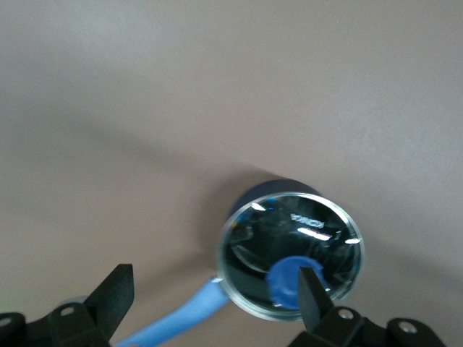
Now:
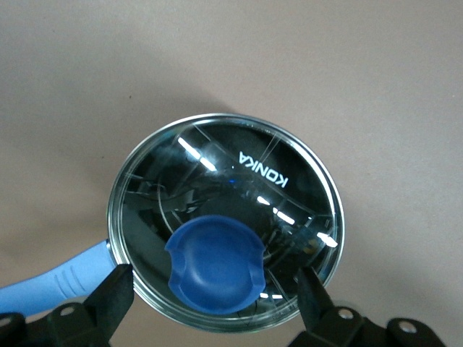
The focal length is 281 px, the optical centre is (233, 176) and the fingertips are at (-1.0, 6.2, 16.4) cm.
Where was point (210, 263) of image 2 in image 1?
[292, 282]
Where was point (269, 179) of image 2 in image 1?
[312, 225]
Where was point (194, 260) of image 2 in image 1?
[284, 284]
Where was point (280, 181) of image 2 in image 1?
[319, 225]
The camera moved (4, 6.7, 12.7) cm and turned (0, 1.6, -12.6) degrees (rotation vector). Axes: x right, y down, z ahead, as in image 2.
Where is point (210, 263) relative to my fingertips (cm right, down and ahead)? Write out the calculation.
Match in image 1: (292, 282)
Lens distortion: small
Corrected for the turn = (292, 282) rotated by (0, -1.6, 12.6) degrees = (260, 291)
Shift in x = 260 - 210 = 50 px
Pixels from centre = 260 - 233 = 27 px
Depth = (focal length · move right - pixels from centre · move ahead) / shift = (281 · 4 - 27 · 12.7) / 50 = (1124 - 342.9) / 50 = 781.1 / 50 = 15.6 cm
Right of the camera = (x - centre x) · depth / focal length = (210 - 233) · 15.6 / 281 = -1.3 cm
Down from the camera = (y - centre y) · depth / focal length = (263 - 176) · 15.6 / 281 = 4.8 cm
From the fingertips = (right, down, depth) - fingertips = (-1.3, 4.8, 15.6) - (-1.0, 6.2, 16.4) = (-0.3, -1.4, -0.8) cm
Would closing now pinch that exact spot? maybe
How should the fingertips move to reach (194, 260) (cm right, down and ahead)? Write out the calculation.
Match in image 1: (284, 284)
Lens distortion: small
Corrected for the turn = (284, 284) rotated by (0, -1.6, 12.6) degrees = (251, 291)
Shift in x = 251 - 194 = 57 px
Pixels from centre = 251 - 233 = 18 px
Depth = (focal length · move right - pixels from centre · move ahead) / shift = (281 · 4 - 18 · 12.7) / 57 = (1124 - 228.6) / 57 = 895.4 / 57 = 15.7 cm
Right of the camera = (x - centre x) · depth / focal length = (194 - 233) · 15.7 / 281 = -2.2 cm
Down from the camera = (y - centre y) · depth / focal length = (260 - 176) · 15.7 / 281 = 4.7 cm
From the fingertips = (right, down, depth) - fingertips = (-2.2, 4.7, 15.7) - (-1.0, 6.2, 16.4) = (-1.2, -1.5, -0.7) cm
Would closing now pinch that exact spot? maybe
